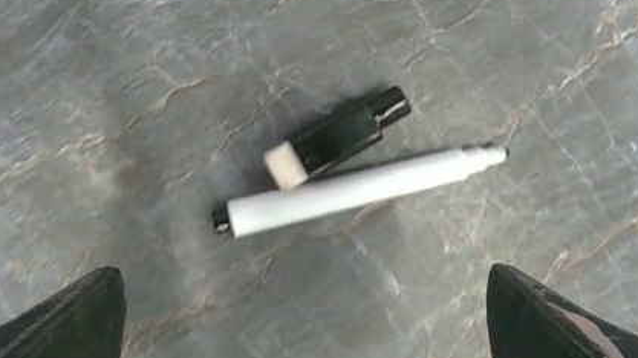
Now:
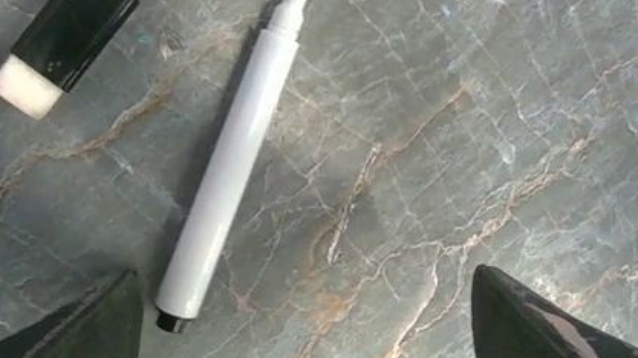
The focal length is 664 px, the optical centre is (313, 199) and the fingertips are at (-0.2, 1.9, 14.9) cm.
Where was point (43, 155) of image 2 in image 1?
[305, 233]
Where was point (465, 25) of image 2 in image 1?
out of view
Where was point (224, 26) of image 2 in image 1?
[447, 149]
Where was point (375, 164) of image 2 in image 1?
[561, 268]
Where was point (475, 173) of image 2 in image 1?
out of view
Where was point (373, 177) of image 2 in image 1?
[559, 279]
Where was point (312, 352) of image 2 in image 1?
out of view
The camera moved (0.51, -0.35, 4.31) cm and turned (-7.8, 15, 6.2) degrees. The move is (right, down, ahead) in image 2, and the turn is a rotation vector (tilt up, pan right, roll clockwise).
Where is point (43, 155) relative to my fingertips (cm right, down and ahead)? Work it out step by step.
Match in image 1: (305, 233)
Lens distortion: small
Corrected for the turn = (305, 233) rotated by (7.8, -15, -6.2) degrees = (125, 152)
Parallax in x = 125 − 43 = 82 px
Pixels from centre = 125 − 313 = -188 px
Depth = (focal length × move right − pixels from centre × move ahead) / parallax = (664 × 0.51 − (-188) × 4.31) / 82 = (338.64 − (-810.28)) / 82 = 1148.92 / 82 = 14.0 cm
Right of the camera = (x − centre x) × depth / focal length = (43 − 313) × 14.0 / 664 = -5.7 cm
Down from the camera = (y − centre y) × depth / focal length = (155 − 199) × 14.0 / 664 = -0.9 cm
From the fingertips = (right, down, depth) − fingertips = (-5.7, -0.9, 14.0) − (-0.2, 1.9, 14.9) = (-5.5, -2.8, -0.9) cm
Between the fingers? no
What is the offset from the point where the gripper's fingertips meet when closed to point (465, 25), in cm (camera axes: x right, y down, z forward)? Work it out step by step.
Match in image 1: out of view, so can't triangulate
Depth by eye ≈ 16.6 cm
Right of the camera = (x − centre x) × depth / focal length = (465 − 313) × 16.6 / 664 = 3.8 cm
Down from the camera = (y − centre y) × depth / focal length = (25 − 199) × 16.6 / 664 = -4.4 cm
From the fingertips = (right, down, depth) − fingertips = (3.8, -4.4, 16.6) − (-0.2, 1.9, 14.9) = (4.0, -6.3, 1.7) cm
Between the fingers? no
